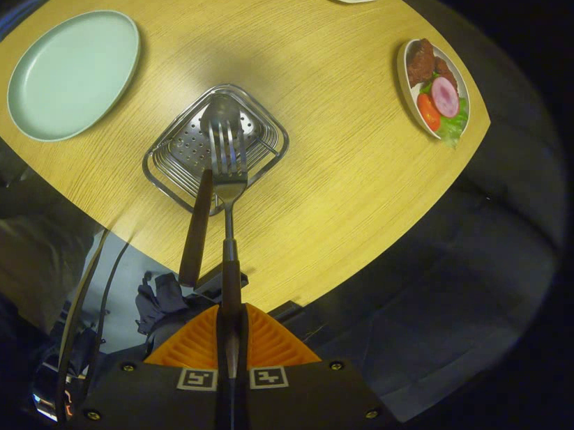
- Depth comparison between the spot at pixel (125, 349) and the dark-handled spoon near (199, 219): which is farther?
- The spot at pixel (125, 349)
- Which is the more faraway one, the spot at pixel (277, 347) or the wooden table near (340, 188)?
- The wooden table near (340, 188)
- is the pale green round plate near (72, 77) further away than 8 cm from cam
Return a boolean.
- True
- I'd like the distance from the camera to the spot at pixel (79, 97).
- 14.8 cm
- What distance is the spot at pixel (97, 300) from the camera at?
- 104.6 cm
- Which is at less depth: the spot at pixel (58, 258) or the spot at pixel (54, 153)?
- The spot at pixel (54, 153)
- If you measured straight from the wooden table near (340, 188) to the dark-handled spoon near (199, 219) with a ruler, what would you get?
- 21.4 cm
